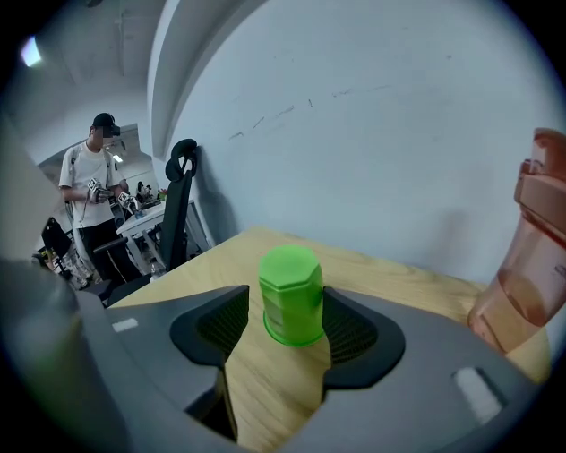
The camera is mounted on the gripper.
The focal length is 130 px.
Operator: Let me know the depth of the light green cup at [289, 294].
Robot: about 88 mm
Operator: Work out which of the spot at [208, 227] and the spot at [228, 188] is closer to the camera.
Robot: the spot at [228, 188]
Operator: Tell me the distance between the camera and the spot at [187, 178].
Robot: about 378 mm
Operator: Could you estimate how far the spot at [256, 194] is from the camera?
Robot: about 363 mm
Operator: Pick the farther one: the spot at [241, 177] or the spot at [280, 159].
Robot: the spot at [241, 177]
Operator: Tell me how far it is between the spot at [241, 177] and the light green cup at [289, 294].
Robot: about 376 mm
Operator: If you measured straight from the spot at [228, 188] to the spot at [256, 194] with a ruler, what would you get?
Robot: about 165 mm
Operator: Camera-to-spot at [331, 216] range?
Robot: about 239 mm
